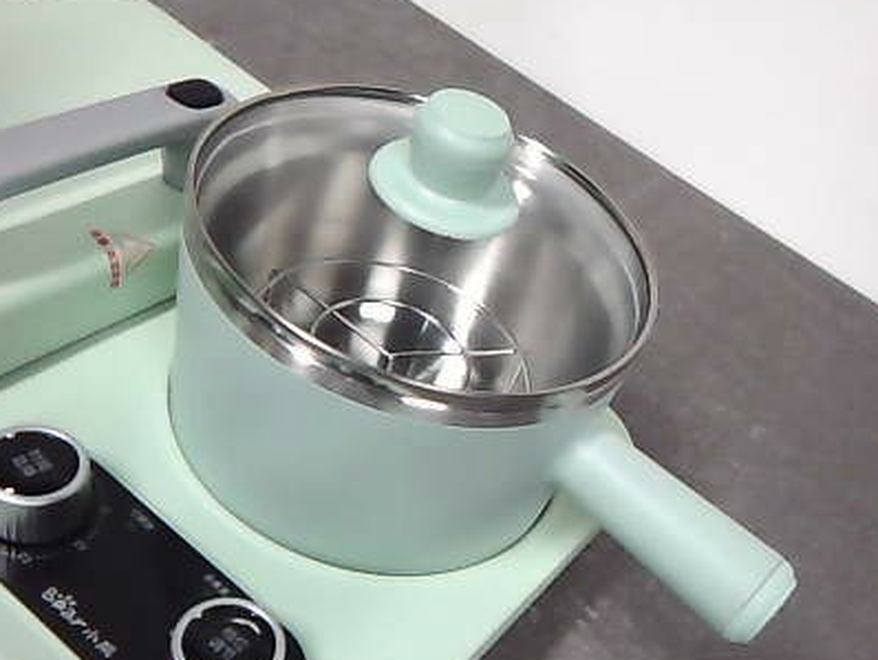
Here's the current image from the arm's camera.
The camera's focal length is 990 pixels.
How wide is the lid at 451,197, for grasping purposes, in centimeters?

9.7 cm wide.

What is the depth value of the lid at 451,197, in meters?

Estimated at 0.304 m.

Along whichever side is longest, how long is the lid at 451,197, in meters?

0.158 m end to end.

